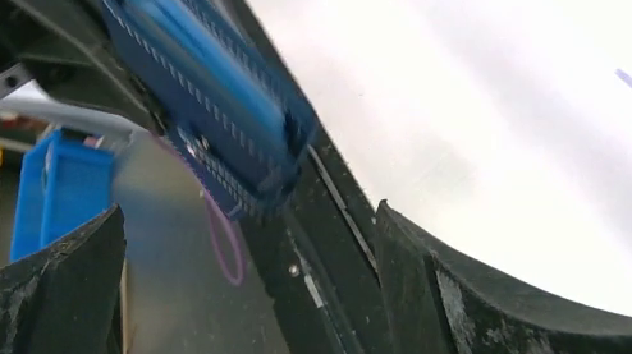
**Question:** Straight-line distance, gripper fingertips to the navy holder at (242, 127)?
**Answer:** About 4.1 cm

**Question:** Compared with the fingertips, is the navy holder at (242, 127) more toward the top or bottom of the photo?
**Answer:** Top

